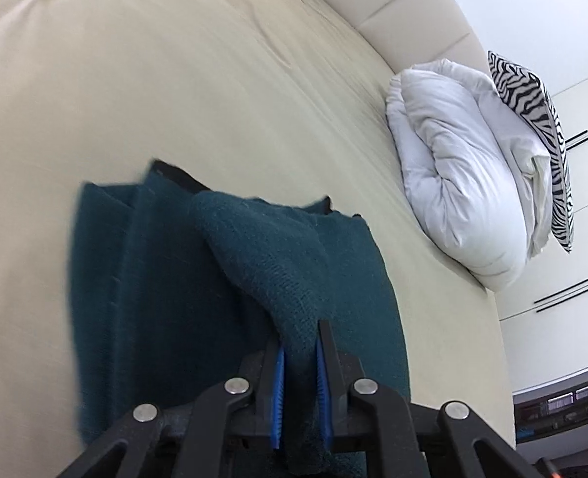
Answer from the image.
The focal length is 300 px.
<question>What depth does the camera see the cream bed sheet at (100, 105) at, in inches? Use a full sentence.</question>
<answer>The range from the camera to the cream bed sheet at (100, 105) is 7.1 in.</answer>
<question>Depth ordering question: pixel (546, 259) in front of the zebra-print cushion at (531, 97) relative to the camera?</question>
<answer>no</answer>
<question>Estimate how far from the lens the rolled white duvet at (458, 174) is. In inches, please. Use a full sentence.</question>
<answer>Seen from the camera, the rolled white duvet at (458, 174) lies at a depth of 21.7 in.</answer>
<question>Distance from camera: which is greater, pixel (236, 221) or pixel (224, 25)? Use a full sentence.</question>
<answer>Of the pair pixel (236, 221) and pixel (224, 25), the one farther out is pixel (224, 25).</answer>
<question>Which would the camera see as farther away: pixel (425, 160) or pixel (467, 396)? Use a full sentence.</question>
<answer>Of the pair pixel (425, 160) and pixel (467, 396), the one farther out is pixel (425, 160).</answer>
<question>Identify the one closer to the camera: pixel (365, 153) or pixel (501, 307). Use a full sentence.</question>
<answer>In the depth comparison of pixel (365, 153) and pixel (501, 307), the closer one is pixel (365, 153).</answer>
